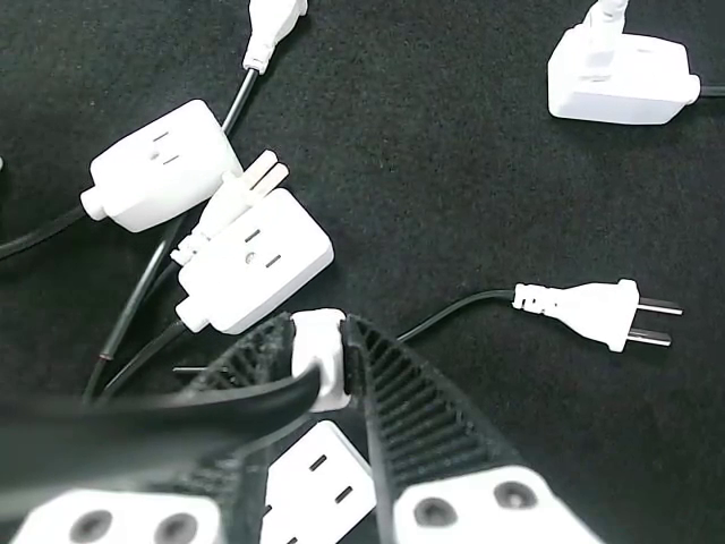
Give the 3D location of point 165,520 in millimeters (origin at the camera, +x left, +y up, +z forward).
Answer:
(26, -35, 71)

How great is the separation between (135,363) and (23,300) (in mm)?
52

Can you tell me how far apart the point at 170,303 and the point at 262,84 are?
0.097 metres

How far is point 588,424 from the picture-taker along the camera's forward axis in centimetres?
17.6

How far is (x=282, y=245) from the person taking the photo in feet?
0.570

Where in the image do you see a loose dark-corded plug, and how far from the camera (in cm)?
[589, 312], 17.5 cm

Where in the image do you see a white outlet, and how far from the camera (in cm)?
(322, 482), 16.5 cm

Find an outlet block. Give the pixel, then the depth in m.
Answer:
(620, 78), 0.188 m

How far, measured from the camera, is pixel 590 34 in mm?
180

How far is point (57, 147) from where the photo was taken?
8.23 inches

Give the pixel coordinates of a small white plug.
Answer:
(320, 365)

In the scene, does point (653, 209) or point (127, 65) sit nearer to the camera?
point (653, 209)

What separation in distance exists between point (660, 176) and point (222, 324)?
6.82 inches

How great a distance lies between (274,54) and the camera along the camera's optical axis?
21.8 cm

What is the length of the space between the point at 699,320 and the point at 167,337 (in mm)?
189

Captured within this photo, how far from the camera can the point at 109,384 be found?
181 mm

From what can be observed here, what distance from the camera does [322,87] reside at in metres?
0.214

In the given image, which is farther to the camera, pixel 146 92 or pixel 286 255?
pixel 146 92

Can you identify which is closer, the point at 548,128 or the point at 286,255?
the point at 286,255

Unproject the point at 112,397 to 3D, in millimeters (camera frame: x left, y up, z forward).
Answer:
(85, -47, 181)

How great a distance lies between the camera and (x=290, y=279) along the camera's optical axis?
6.76 inches
